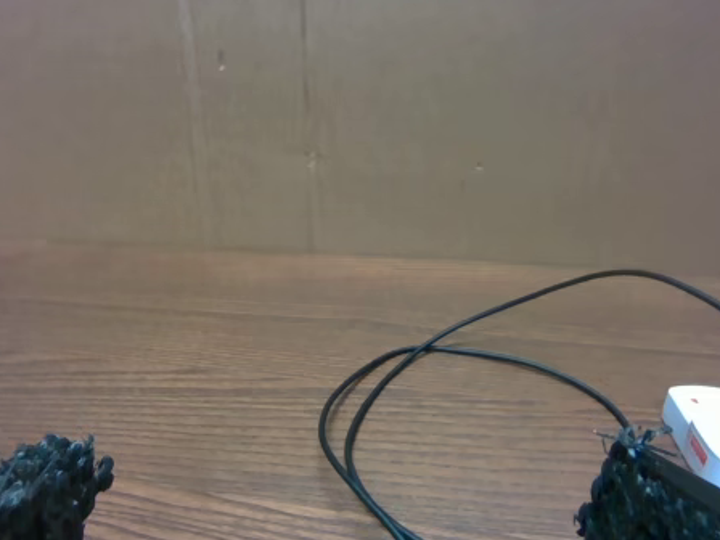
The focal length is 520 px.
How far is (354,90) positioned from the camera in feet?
1.877

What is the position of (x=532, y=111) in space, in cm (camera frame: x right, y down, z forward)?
(18.1, -16.6, 55.0)

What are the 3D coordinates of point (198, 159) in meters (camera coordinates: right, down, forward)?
(-0.197, -0.134, 0.633)

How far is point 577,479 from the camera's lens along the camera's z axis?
0.322 metres

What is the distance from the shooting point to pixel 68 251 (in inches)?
26.75

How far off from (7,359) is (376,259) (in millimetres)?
387

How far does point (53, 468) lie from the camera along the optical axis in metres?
0.081

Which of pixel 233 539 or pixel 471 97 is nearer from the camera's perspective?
pixel 233 539

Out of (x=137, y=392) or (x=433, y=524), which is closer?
(x=433, y=524)

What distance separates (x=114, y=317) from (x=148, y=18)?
1.099 ft

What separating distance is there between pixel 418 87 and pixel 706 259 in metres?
0.370

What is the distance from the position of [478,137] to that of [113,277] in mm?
445

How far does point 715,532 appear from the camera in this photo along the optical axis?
6.7 cm

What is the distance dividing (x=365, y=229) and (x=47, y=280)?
0.377 meters

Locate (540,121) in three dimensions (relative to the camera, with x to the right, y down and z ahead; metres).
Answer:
(0.190, -0.156, 0.552)

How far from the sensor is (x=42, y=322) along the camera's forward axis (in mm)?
508

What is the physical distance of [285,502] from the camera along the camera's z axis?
310 mm

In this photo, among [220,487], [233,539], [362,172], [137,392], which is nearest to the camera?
[233,539]

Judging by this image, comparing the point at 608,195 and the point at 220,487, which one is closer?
the point at 220,487

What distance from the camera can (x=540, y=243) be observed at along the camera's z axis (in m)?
0.604

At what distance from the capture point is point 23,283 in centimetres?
59.0

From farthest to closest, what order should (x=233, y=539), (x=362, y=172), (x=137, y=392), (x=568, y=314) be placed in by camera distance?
(x=362, y=172) > (x=568, y=314) > (x=137, y=392) > (x=233, y=539)

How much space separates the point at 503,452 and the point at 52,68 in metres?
0.651
